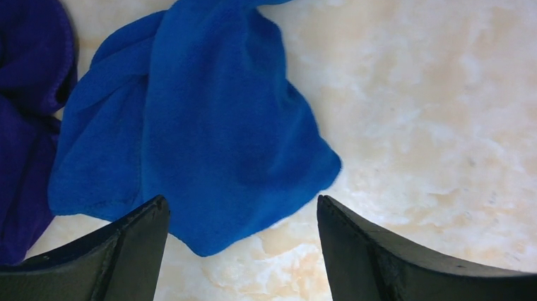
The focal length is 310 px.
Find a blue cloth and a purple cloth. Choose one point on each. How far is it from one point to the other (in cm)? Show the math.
Blue cloth: pixel (188, 128), depth ≈ 19.2 cm
Purple cloth: pixel (7, 77), depth ≈ 22.4 cm
Gap across the image ≈ 14.7 cm
Depth gap = 22.4 - 19.2 = 3.2 cm
Straight-line distance = √(gap across the image² + depth gap²) = √(14.7² + 3.2²) = 15.0 cm
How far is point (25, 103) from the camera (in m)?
0.228
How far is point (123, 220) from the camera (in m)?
0.109
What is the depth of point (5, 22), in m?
0.221
